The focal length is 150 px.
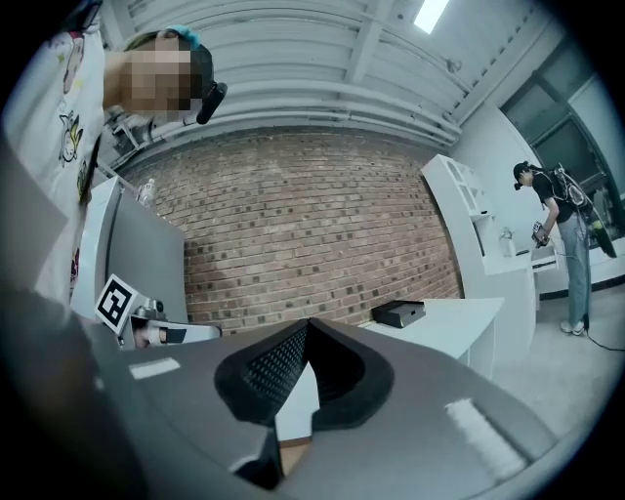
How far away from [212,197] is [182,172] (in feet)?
1.57

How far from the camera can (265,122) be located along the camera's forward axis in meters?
1.16

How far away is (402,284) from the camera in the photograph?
0.95m

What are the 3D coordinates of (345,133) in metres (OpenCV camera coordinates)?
(0.348, -1.185, 1.276)

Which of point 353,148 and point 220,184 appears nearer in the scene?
point 220,184

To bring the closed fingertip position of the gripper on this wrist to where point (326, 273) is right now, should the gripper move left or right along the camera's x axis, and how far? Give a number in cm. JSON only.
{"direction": "right", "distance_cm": 10.1}

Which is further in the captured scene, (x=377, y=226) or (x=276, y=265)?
(x=377, y=226)

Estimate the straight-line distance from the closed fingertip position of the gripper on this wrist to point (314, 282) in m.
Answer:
0.78

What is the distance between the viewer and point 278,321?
79.1cm

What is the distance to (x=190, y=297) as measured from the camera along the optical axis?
0.74 meters

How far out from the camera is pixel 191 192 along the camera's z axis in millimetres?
900

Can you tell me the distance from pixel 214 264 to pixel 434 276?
5.381 ft

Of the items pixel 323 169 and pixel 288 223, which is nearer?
pixel 288 223

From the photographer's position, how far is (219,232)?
864mm

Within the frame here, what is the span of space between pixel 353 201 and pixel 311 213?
0.34 meters

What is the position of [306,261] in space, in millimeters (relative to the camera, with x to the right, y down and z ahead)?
(-33, 81, 899)

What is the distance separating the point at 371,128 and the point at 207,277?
2.14m

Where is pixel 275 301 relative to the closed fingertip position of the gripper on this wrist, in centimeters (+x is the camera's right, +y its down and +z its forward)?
(-20.0, 25.8, 71.2)

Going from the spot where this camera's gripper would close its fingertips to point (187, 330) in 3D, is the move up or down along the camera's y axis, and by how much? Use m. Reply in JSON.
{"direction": "down", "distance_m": 0.058}

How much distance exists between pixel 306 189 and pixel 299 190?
5.1 cm

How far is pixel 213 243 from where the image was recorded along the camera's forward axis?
84.3 cm

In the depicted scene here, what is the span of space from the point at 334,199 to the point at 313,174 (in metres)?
0.27

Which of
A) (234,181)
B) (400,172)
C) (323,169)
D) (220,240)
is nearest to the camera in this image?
(220,240)

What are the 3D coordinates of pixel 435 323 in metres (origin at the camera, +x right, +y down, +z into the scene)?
(0.592, 0.363, 0.537)

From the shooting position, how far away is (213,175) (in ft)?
3.14

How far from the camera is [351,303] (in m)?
0.87

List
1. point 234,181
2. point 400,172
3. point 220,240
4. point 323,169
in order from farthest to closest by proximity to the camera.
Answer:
1. point 400,172
2. point 323,169
3. point 234,181
4. point 220,240
